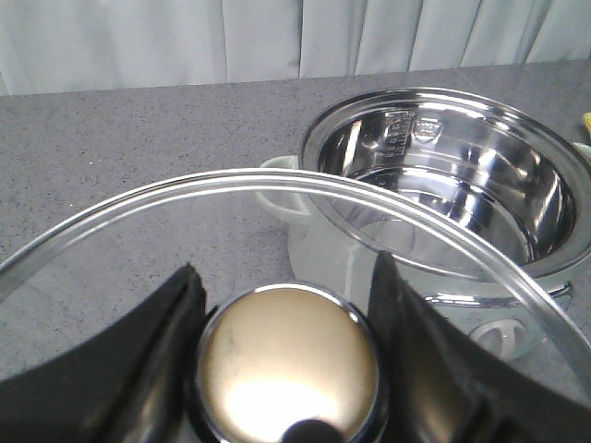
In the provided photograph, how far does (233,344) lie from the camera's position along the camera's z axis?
99 millimetres

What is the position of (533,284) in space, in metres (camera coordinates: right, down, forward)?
(0.088, 0.031, 0.170)

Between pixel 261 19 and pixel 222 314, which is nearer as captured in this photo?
pixel 222 314

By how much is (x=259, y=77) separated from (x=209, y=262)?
0.381 metres

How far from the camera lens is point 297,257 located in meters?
0.401

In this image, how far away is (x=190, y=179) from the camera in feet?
0.654

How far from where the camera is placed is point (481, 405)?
0.069m

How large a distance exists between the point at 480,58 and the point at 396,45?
6.35 inches

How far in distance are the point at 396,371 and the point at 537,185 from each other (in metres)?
0.361

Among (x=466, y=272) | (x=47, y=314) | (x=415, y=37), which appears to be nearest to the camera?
(x=466, y=272)

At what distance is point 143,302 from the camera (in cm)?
9.8

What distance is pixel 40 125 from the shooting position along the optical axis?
2.044 ft

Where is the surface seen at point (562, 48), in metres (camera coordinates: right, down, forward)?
(0.469, -0.269, 0.804)

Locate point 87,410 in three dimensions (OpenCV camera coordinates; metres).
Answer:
(-0.029, 0.029, 0.064)

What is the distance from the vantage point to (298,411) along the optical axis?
89 millimetres

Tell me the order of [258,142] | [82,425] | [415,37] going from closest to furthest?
[82,425], [258,142], [415,37]

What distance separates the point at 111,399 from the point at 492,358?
0.064m

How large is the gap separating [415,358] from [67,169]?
1.830 ft

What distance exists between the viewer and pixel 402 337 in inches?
3.93

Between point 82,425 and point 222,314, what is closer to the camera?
point 82,425

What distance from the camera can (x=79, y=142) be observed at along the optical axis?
1.958ft

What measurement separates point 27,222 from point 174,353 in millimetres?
472

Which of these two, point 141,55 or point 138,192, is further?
point 141,55
